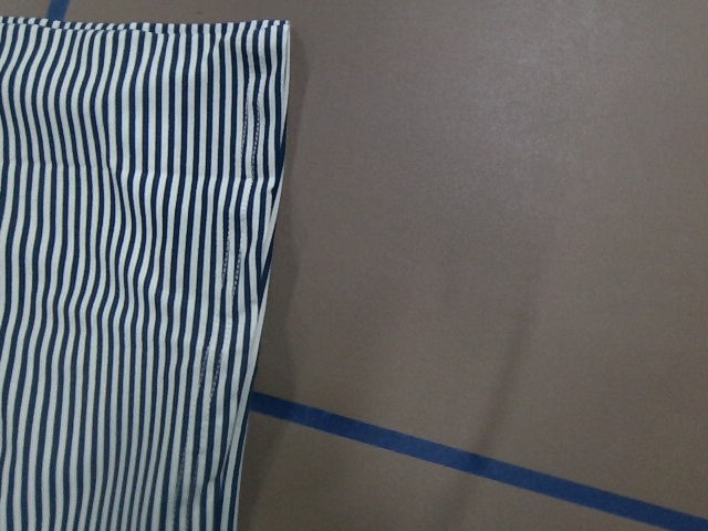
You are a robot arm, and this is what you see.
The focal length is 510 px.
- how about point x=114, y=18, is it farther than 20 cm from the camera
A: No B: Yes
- B: Yes
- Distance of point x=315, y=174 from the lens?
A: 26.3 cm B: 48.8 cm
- A: 26.3 cm
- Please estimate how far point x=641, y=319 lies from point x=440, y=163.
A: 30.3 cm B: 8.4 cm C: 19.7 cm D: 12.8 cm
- D: 12.8 cm
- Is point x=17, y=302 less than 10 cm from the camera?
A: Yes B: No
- B: No
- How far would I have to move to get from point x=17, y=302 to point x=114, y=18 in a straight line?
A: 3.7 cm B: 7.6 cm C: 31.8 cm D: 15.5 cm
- D: 15.5 cm
